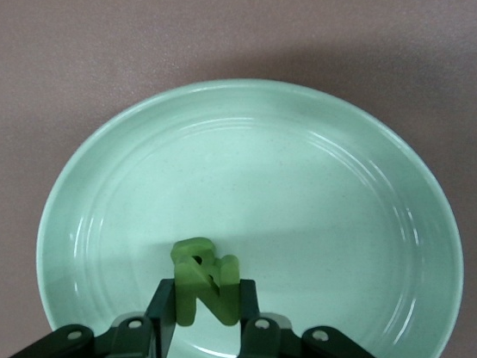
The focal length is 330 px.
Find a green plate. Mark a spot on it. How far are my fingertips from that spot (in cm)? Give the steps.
Where the fingertips would meet: pixel (206, 310), depth ≈ 16.4 cm
Green plate: pixel (331, 212), depth ≈ 16.6 cm
Ahead = object depth − fingertip depth = 16.6 − 16.4 = 0.2 cm
Right of the fingertips ≈ 6.2 cm
Down from the fingertips ≈ -4.8 cm
Distance = √(ahead² + right² + down²) = √(0.2² + 6.2² + (-4.8)²) = 7.8 cm
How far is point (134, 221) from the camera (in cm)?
17.6
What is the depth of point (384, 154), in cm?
14.0
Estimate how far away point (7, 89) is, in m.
0.164
